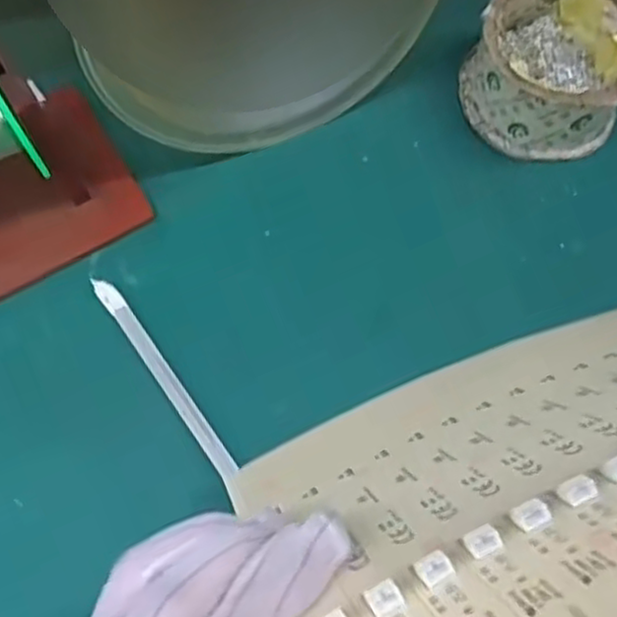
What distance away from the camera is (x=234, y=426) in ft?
1.16

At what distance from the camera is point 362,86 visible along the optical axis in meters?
0.39

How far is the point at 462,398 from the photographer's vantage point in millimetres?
295

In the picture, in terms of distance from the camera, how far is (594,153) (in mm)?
403

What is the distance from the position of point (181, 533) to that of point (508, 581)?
104 mm

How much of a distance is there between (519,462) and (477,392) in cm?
7.1

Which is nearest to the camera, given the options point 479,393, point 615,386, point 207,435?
point 615,386

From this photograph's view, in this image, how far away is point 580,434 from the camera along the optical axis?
0.756ft

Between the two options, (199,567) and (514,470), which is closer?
(199,567)

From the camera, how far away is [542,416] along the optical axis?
0.831ft

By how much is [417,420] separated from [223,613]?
12.5cm

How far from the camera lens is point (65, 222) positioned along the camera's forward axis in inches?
15.24

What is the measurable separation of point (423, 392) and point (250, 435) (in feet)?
0.29

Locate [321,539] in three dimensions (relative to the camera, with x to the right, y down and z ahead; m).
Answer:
(0.004, 0.067, 0.206)

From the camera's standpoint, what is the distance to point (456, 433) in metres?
0.27

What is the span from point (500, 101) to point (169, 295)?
8.00 inches

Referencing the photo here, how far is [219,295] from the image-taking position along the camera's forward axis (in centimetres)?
38.0

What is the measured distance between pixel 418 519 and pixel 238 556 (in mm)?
56

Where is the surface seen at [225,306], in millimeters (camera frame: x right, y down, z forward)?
(-42, 0, 378)

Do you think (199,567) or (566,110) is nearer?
(199,567)

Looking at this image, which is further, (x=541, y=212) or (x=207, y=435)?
(x=541, y=212)

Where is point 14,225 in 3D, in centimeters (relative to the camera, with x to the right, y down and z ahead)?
(-15.1, -4.2, 38.6)

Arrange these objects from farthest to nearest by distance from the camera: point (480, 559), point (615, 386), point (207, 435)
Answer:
point (207, 435), point (615, 386), point (480, 559)
